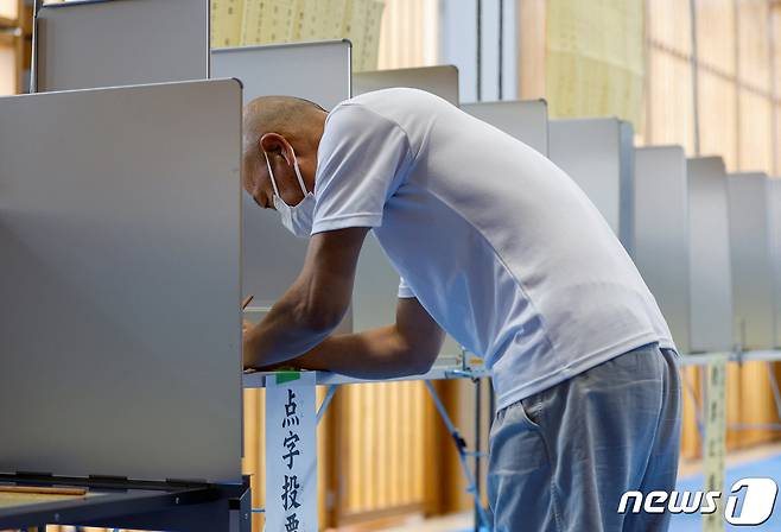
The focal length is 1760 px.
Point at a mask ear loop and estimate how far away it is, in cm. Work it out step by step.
Pixel: (298, 172)
Opposite edges: (290, 147), (305, 196)
Apparent size = sqrt((305 - 290)^2 + (196 - 147)^2) = 51 px
Physical size: about 8.4 cm
Depth = focal length * physical size / apparent size = 1760 * 8.4 / 51 = 289.9 cm
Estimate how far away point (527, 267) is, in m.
2.670
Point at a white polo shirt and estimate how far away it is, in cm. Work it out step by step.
Pixel: (483, 239)
Opposite edges: (334, 111), (622, 353)
Apparent size = sqrt((622 - 334)^2 + (353 - 111)^2) = 376 px
Physical size: about 57.9 cm
Depth = focal length * physical size / apparent size = 1760 * 57.9 / 376 = 271.0 cm
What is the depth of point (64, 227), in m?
2.717
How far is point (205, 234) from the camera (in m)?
2.632
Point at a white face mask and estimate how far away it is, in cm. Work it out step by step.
Pixel: (297, 211)
Opposite edges: (264, 151), (305, 238)
Apparent size = sqrt((305 - 264)^2 + (238 - 151)^2) = 96 px
Physical size: about 16.3 cm
Depth = focal length * physical size / apparent size = 1760 * 16.3 / 96 = 298.8 cm
